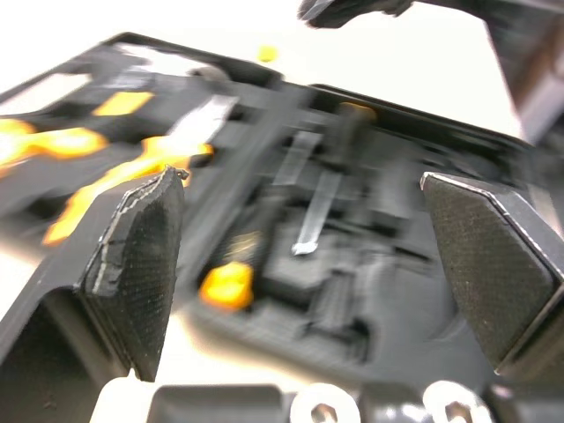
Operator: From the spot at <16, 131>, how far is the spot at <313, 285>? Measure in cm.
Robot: 23.0 centimeters
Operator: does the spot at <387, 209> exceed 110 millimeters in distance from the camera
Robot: yes
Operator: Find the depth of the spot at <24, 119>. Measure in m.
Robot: 0.251 meters
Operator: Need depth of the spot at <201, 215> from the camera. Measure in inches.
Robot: 7.5 inches
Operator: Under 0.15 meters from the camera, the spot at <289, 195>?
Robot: no
